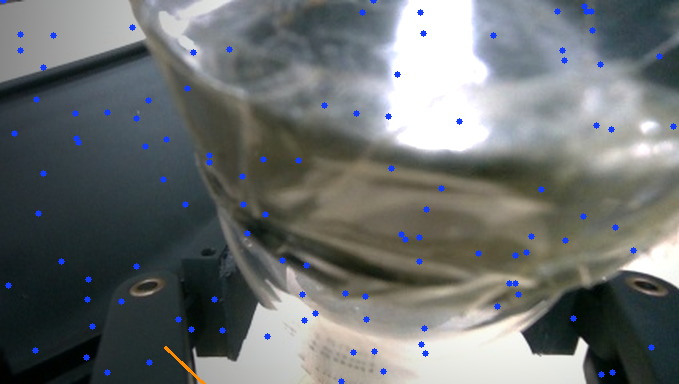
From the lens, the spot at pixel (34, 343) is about 15 centimetres away.
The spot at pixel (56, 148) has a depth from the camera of 21 centimetres.
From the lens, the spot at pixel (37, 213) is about 18 centimetres away.
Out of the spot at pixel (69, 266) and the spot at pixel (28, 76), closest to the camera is the spot at pixel (69, 266).
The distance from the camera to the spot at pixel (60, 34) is 27 centimetres.
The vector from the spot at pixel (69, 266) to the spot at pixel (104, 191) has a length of 5 centimetres.
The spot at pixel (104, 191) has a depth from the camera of 20 centimetres.
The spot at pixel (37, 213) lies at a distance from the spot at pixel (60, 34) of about 17 centimetres.
